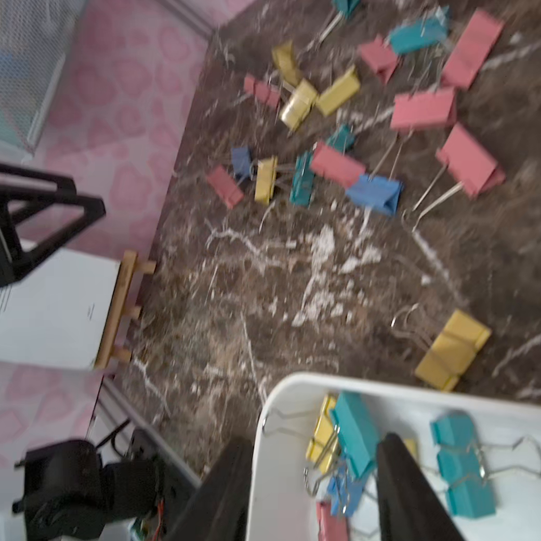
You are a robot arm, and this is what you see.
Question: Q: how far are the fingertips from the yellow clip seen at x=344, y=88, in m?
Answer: 0.374m

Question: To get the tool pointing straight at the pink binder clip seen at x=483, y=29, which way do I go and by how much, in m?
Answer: 0.140m to the right / 0.116m up

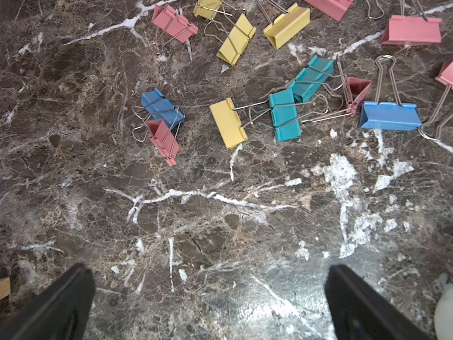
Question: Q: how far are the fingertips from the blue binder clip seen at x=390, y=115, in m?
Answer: 0.261m

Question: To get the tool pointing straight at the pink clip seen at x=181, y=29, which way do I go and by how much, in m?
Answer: 0.033m to the left / 0.060m up

